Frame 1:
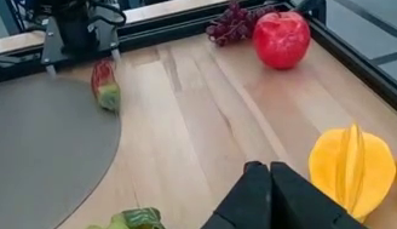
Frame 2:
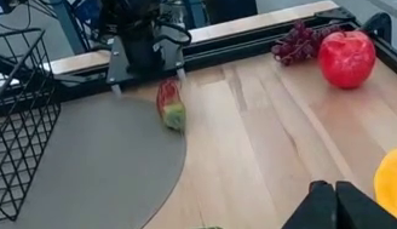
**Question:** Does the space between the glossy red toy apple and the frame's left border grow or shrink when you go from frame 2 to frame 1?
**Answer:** shrink

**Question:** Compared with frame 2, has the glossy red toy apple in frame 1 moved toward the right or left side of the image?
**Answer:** left

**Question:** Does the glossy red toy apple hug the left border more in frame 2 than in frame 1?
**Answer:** no

